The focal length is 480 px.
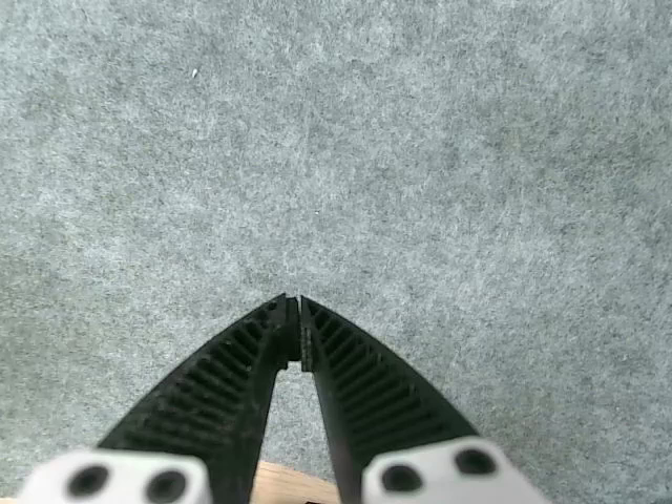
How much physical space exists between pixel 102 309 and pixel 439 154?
184mm

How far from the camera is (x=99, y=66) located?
20.9 centimetres

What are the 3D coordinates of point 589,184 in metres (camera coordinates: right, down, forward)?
(0.116, -0.027, 0.213)

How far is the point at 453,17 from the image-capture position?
0.643 ft

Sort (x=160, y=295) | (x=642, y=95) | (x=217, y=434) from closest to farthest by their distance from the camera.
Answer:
(x=217, y=434) → (x=642, y=95) → (x=160, y=295)

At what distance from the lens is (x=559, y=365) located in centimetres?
24.1

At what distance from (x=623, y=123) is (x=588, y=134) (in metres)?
0.01

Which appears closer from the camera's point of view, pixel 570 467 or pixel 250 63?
pixel 250 63

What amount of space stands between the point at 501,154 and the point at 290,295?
0.389 ft

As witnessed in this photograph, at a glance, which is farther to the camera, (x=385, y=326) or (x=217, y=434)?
(x=385, y=326)

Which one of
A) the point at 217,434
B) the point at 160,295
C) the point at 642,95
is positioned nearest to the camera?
the point at 217,434

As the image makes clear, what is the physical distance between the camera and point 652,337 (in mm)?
234

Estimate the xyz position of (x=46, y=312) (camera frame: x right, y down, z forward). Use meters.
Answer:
(-0.146, 0.035, 0.247)

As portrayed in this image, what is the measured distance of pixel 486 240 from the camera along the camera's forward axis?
8.80 inches

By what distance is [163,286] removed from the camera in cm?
23.9

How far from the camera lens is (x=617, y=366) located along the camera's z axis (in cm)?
24.0

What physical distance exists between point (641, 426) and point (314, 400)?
171mm

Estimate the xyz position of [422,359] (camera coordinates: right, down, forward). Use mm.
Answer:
(48, 59, 245)

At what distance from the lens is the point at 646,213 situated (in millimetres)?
216

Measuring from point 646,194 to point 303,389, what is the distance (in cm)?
18.8

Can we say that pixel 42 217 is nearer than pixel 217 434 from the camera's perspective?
No

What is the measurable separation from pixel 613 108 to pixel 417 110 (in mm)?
83

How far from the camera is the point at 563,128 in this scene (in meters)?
0.21
